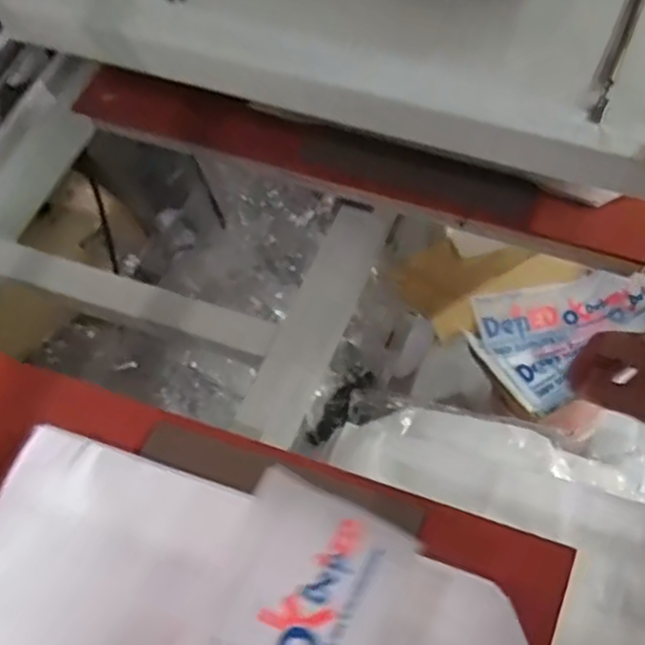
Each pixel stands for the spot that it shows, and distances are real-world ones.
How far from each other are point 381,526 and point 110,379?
74.1 centimetres

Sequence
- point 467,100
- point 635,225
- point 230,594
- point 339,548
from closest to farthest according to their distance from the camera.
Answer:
point 339,548 → point 230,594 → point 467,100 → point 635,225

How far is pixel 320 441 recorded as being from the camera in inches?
45.66

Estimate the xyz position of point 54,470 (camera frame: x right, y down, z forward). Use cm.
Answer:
(-19.0, 11.2, 55.3)

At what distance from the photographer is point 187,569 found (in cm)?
51.4

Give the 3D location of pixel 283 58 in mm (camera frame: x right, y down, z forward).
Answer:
(-25, -211, 616)

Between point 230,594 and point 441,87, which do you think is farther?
point 441,87

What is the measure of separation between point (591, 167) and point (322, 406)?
710 mm

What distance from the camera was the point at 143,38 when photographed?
2.185ft

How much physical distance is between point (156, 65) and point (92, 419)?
31.3cm

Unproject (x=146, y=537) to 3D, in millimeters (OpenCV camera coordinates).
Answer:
(-123, 158, 527)

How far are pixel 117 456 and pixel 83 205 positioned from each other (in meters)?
1.095

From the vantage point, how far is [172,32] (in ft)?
2.138

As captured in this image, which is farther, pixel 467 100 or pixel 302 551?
pixel 467 100

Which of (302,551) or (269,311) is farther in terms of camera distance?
(269,311)

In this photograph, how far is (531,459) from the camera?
812mm

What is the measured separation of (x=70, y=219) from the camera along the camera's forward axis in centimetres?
147.9

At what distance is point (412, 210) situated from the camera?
71.8cm

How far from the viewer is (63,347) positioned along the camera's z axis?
1.117m

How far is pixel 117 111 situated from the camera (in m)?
0.780

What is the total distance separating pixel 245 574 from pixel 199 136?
17.59 inches

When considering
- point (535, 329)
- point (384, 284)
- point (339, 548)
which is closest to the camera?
point (339, 548)

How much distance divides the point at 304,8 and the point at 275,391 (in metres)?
0.338
